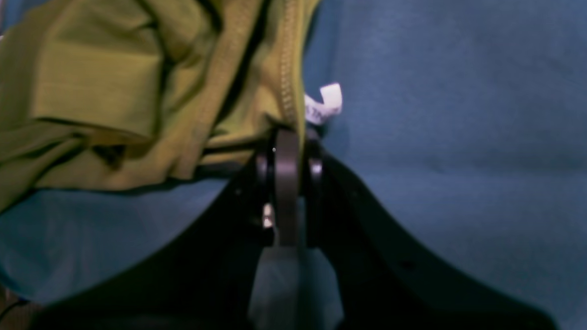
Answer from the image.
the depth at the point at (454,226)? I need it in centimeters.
11.0cm.
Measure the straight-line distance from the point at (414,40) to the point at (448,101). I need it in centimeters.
3.2cm.
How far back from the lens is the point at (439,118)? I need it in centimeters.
11.5cm.
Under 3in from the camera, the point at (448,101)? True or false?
False.
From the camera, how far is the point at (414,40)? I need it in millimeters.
121mm.
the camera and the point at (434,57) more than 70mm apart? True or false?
True.
